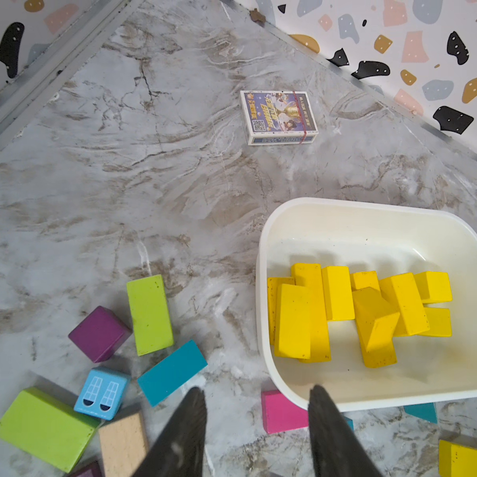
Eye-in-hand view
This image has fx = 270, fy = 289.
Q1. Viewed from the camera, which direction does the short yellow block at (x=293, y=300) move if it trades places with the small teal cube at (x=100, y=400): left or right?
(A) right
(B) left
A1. (B) left

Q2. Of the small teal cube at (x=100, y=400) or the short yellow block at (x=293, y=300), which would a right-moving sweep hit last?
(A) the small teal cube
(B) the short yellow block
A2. (B) the short yellow block

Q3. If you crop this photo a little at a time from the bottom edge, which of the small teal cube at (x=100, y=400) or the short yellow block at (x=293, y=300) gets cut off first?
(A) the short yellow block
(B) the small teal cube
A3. (B) the small teal cube

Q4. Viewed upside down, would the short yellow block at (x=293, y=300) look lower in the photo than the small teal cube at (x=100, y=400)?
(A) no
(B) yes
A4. (B) yes

